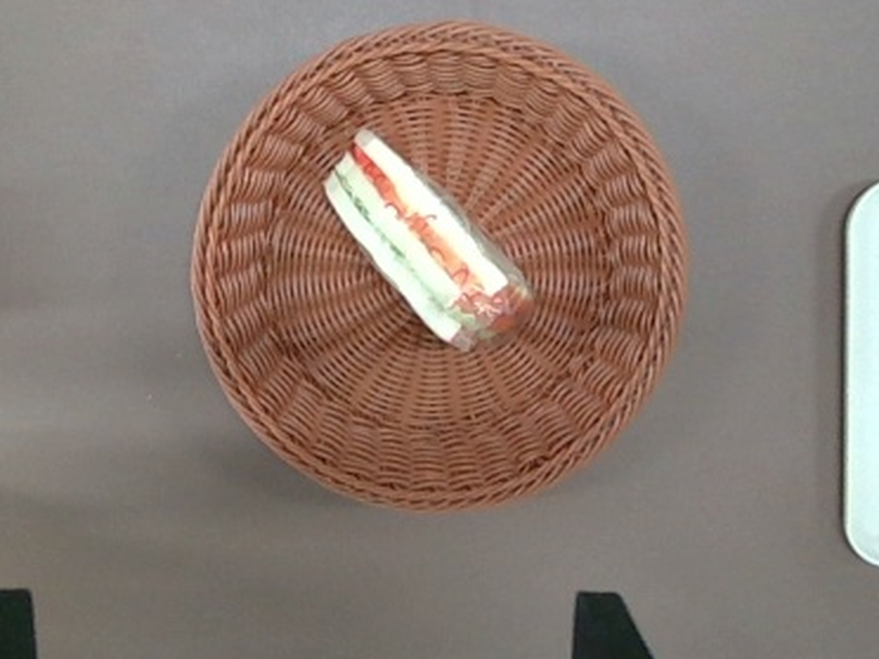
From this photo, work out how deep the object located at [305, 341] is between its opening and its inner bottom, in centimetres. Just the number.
4.7
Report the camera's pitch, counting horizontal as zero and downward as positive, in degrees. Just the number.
78
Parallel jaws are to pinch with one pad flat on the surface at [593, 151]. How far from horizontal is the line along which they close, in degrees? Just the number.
33
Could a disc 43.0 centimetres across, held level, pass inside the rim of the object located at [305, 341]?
No
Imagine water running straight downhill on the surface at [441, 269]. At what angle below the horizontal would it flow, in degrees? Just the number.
39
